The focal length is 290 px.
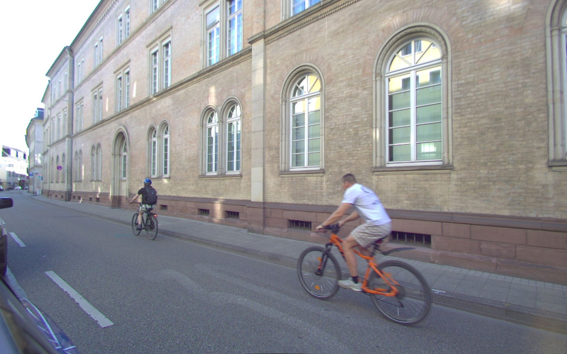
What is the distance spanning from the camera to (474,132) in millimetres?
5181

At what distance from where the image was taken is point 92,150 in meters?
23.2

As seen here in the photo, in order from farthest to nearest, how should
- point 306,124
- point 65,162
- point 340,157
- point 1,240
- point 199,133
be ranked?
point 65,162 > point 199,133 > point 306,124 > point 340,157 > point 1,240

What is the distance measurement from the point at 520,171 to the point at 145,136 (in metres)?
15.9

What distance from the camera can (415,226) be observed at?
5814mm

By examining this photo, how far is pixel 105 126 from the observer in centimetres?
2081

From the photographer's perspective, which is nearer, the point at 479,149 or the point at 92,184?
the point at 479,149

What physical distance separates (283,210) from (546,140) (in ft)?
18.4

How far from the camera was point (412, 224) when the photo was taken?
580cm

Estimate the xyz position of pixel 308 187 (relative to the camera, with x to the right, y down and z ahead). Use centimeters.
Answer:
(77, 30, 772)

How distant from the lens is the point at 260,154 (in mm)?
8882

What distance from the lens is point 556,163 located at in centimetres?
445

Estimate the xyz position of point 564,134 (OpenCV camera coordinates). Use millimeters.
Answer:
(4253, -594, 4393)

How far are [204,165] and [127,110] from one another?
8855mm

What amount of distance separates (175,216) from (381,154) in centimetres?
977

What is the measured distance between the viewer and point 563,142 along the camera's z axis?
173 inches

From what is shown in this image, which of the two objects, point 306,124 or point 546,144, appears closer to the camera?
point 546,144

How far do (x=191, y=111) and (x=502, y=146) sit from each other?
1089cm

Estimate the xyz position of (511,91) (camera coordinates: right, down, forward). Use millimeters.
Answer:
(3803, -1359, 4833)

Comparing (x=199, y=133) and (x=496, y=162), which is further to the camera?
(x=199, y=133)

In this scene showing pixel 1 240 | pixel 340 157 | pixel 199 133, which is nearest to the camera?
pixel 1 240

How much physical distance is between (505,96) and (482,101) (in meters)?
0.33

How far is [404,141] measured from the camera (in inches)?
265
